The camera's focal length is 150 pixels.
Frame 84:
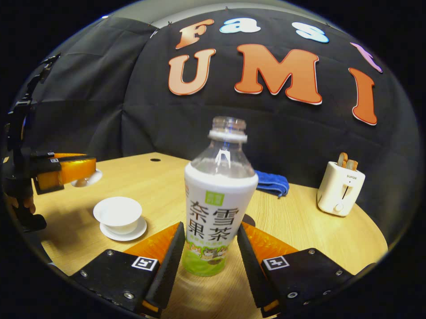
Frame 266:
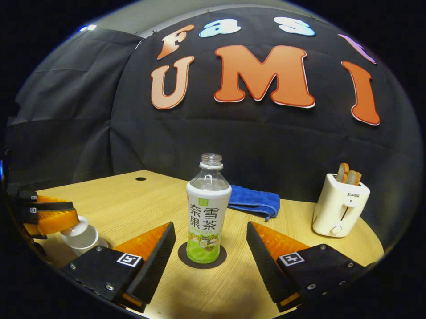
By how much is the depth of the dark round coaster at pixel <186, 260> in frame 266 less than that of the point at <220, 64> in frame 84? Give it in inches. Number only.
11.8
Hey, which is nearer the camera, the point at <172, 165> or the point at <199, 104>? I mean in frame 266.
point at <199, 104>
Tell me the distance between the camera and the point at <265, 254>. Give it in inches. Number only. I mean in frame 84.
3.0
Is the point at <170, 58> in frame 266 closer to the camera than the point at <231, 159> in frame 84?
Nope
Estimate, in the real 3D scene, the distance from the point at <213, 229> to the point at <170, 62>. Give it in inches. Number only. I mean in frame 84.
32.2
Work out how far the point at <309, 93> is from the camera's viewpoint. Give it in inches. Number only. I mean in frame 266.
13.8
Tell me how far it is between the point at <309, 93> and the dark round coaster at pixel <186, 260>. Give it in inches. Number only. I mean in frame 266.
24.2
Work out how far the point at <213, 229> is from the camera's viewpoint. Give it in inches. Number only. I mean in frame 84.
4.0
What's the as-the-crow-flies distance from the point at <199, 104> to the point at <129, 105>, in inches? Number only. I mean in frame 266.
17.9
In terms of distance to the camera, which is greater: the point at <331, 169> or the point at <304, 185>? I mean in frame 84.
point at <304, 185>
